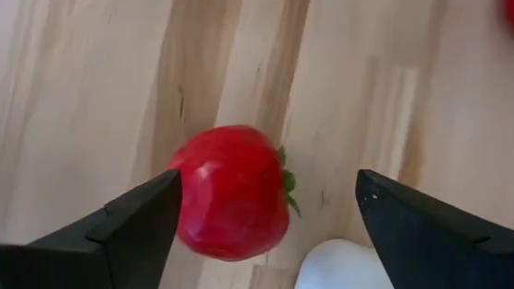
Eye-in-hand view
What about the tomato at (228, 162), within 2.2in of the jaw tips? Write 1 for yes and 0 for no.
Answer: 1
